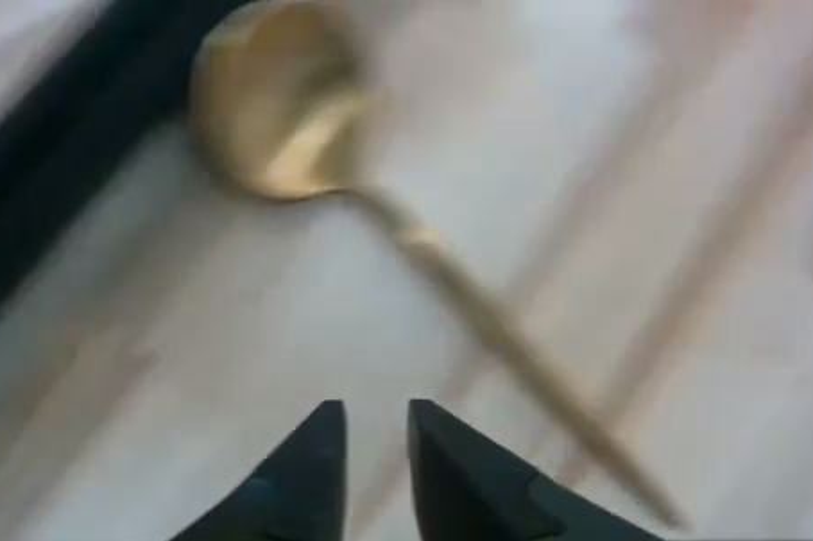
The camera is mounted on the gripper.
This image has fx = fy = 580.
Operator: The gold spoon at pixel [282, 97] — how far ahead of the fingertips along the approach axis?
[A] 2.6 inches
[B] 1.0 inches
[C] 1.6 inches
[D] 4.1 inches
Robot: [B]
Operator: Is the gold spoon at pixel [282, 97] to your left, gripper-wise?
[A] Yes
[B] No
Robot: [A]
